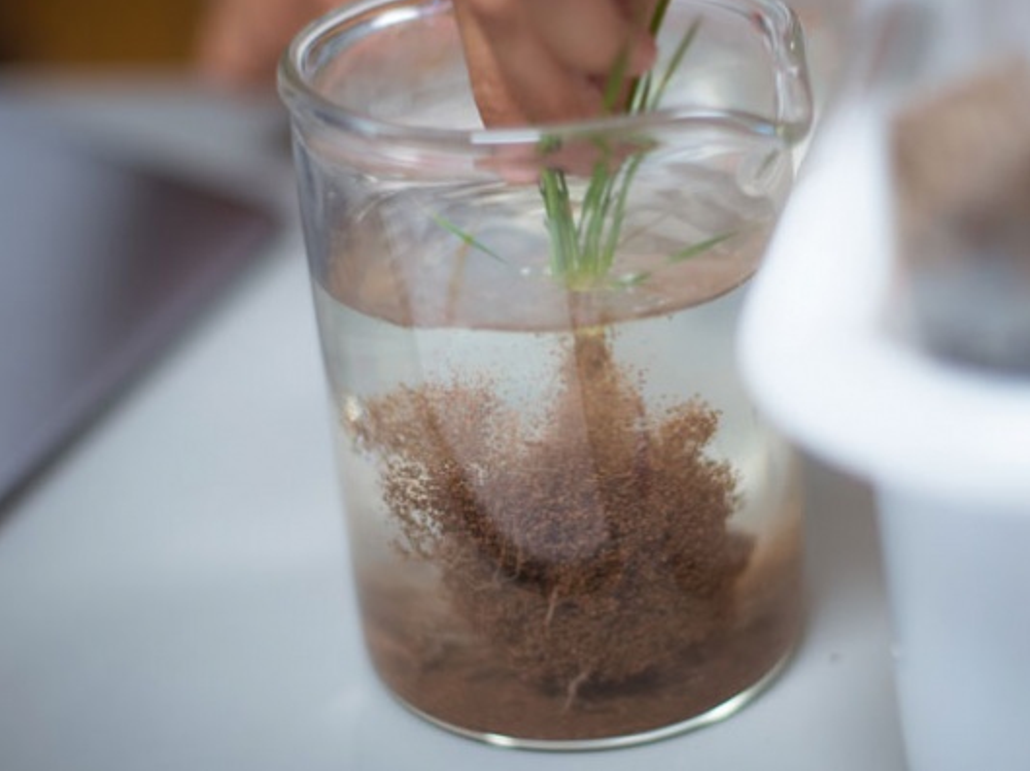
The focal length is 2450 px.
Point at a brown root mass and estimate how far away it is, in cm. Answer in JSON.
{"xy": [566, 556], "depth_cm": 51.6}
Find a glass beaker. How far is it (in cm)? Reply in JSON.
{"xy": [554, 373], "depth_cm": 50.7}
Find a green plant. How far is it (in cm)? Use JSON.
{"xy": [607, 175], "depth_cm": 49.6}
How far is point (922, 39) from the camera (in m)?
0.67
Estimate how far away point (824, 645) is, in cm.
58.1
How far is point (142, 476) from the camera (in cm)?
67.6
